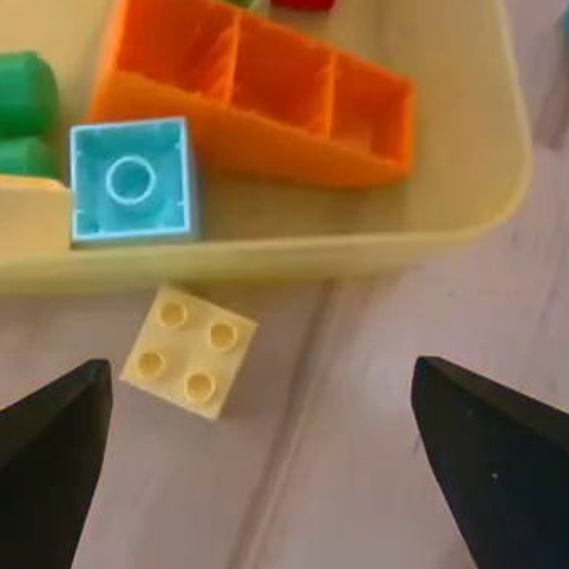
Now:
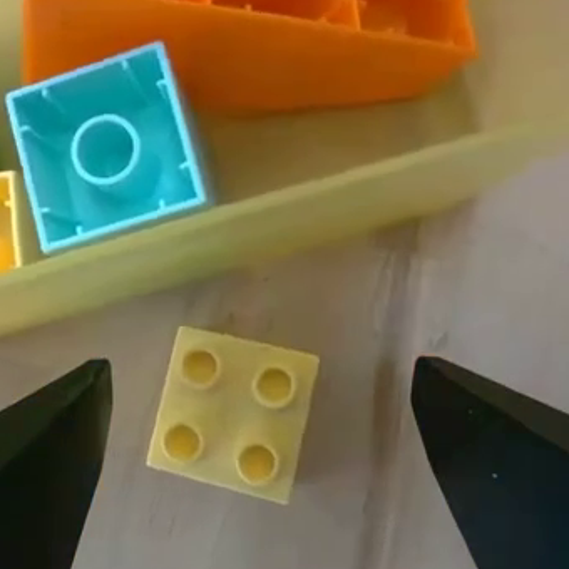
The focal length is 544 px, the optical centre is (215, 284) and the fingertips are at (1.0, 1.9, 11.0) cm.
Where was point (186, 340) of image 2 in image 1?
[165, 295]
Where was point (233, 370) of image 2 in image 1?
[194, 320]
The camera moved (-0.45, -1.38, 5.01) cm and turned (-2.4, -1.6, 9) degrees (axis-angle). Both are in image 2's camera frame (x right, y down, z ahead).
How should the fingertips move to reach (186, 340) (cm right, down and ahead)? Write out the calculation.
Same point in image 1: (165, 295)
Lens distortion: small
Corrected for the turn = (165, 295) rotated by (2.4, 1.6, -9) degrees = (181, 279)
Parallax in y = 279 - 340 = -61 px
Pixels from centre = 279 - 284 = -5 px
Depth = (focal length * move down - pixels from centre * move ahead) / parallax = (544 * (-1.38) - (-5) * 5.01) / (-61) = (-750.72 - (-25.05)) / (-61) = -725.67 / (-61) = 11.9 cm
Right of the camera = (x - centre x) * depth / focal length = (186 - 215) * 11.9 / 544 = -0.6 cm
Down from the camera = (y - centre y) * depth / focal length = (340 - 284) * 11.9 / 544 = 1.2 cm
From the fingertips = (right, down, depth) - fingertips = (-0.6, 1.2, 11.9) - (1.0, 1.9, 11.0) = (-1.6, -0.7, 0.9) cm
Between the fingers? maybe
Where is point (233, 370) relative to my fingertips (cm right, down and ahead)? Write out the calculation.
Same point in image 1: (194, 320)
Lens distortion: small
Corrected for the turn = (194, 320) rotated by (2.4, 1.6, -9) degrees = (213, 299)
Parallax in y = 299 - 370 = -71 px
Pixels from centre = 299 - 284 = 15 px
Depth = (focal length * move down - pixels from centre * move ahead) / parallax = (544 * (-1.38) - 15 * 5.01) / (-71) = (-750.72 - 75.15) / (-71) = -825.87 / (-71) = 11.6 cm
Right of the camera = (x - centre x) * depth / focal length = (233 - 215) * 11.6 / 544 = 0.4 cm
Down from the camera = (y - centre y) * depth / focal length = (370 - 284) * 11.6 / 544 = 1.8 cm
From the fingertips = (right, down, depth) - fingertips = (0.4, 1.8, 11.6) - (1.0, 1.9, 11.0) = (-0.6, -0.1, 0.6) cm
Between the fingers? maybe
